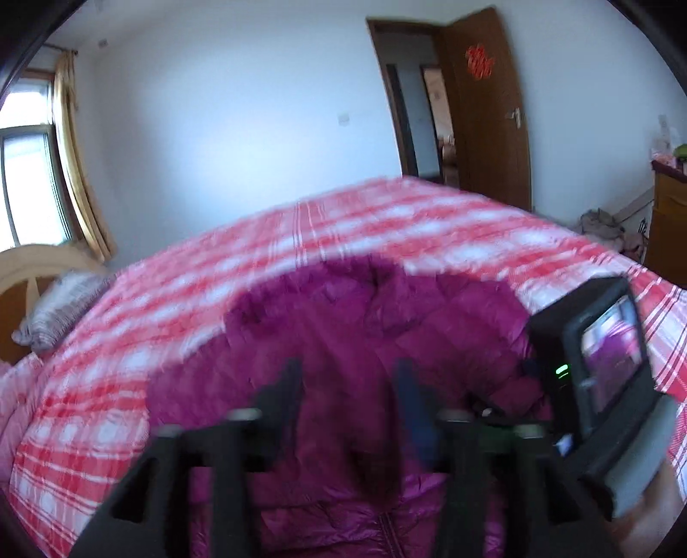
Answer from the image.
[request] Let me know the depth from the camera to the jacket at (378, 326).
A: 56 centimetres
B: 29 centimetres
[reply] B
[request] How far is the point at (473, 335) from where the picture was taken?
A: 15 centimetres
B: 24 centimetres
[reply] B
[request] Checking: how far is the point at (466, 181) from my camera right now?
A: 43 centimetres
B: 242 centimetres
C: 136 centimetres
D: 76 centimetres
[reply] B
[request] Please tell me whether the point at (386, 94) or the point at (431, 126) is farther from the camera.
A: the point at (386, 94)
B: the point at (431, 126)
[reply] B
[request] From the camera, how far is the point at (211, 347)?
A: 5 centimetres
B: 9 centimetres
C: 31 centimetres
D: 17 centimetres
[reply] C
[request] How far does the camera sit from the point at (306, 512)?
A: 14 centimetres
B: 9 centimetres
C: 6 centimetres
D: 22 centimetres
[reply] A
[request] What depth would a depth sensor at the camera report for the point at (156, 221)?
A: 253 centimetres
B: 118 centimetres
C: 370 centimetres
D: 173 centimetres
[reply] D
